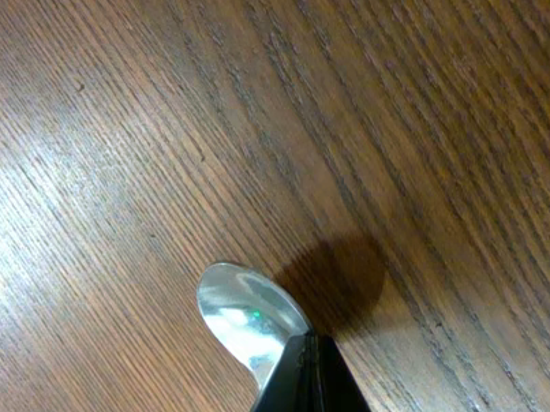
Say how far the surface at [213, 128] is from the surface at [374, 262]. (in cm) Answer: approx. 4.7 cm
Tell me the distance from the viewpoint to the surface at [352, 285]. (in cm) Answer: approx. 9.7 cm
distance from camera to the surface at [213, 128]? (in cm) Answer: approx. 10.4 cm
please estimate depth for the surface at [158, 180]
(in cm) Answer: approx. 11.3 cm
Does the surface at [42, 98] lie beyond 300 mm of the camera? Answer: no
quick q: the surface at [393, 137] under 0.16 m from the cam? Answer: yes
